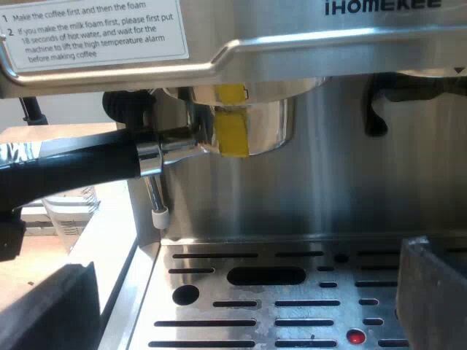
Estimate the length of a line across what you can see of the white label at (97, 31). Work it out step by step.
True size ≈ 6.8 cm
Opposite edges: (5, 39), (182, 24)
Size in the image = √((182 − 5)² + (39 − 24)²) = 178 px
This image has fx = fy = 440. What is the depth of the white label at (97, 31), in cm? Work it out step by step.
Depth = focal length × true size ÷ size in the image = 440 × 6.8 ÷ 178 = 16.8 cm
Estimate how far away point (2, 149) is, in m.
0.215
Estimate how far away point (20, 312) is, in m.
0.080
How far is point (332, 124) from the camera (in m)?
0.303
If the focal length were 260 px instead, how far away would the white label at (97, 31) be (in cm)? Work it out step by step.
Depth = focal length × true size ÷ size in the image = 260 × 6.8 ÷ 178 = 9.9 cm
